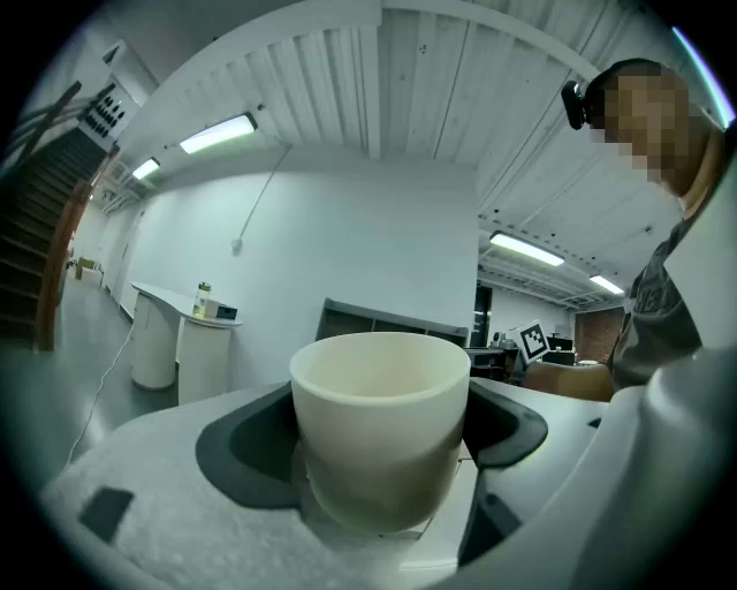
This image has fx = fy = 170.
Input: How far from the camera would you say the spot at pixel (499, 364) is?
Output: 264 mm
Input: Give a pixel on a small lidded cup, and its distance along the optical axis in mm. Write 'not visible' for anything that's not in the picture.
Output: not visible
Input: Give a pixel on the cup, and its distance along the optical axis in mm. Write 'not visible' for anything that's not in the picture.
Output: (379, 426), 50 mm
